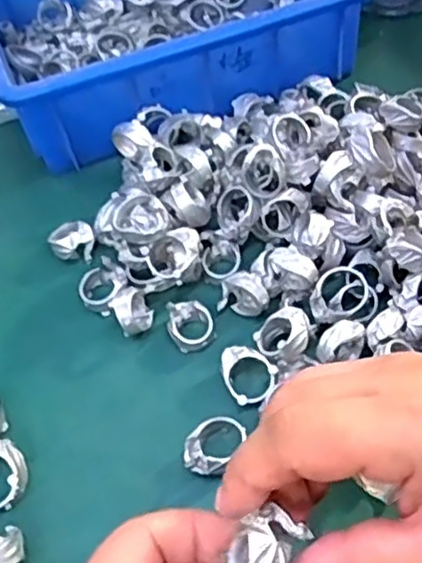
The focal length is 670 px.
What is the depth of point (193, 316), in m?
0.349
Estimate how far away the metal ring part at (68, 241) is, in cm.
38.9
